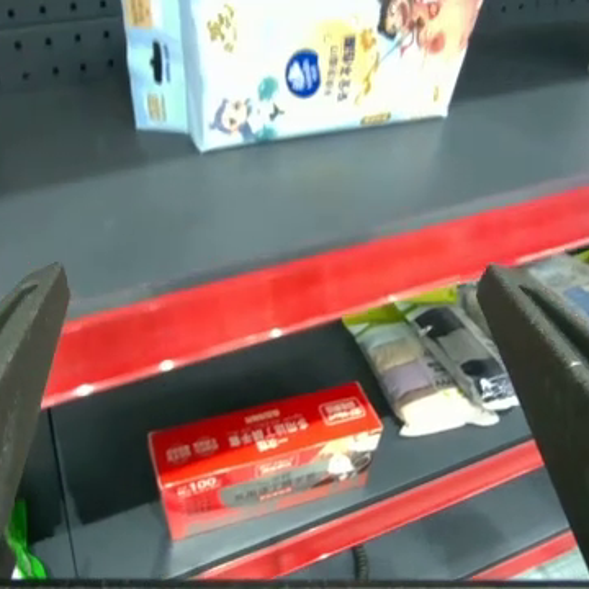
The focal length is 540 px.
**Question:** What is the distance between the camera and the red box?
**Answer:** 0.536 m

**Question:** What is the distance between the camera and the matching cartoon-printed tissue pack near x=254, y=72?
**Answer:** 0.355 m

**Question:** Longest side of the red box — how long?
**Answer:** 0.233 m

**Question:** How far would I have to move to get from the matching cartoon-printed tissue pack near x=254, y=72 to the red box near x=254, y=460 in a straight line?
**Answer:** 0.358 m

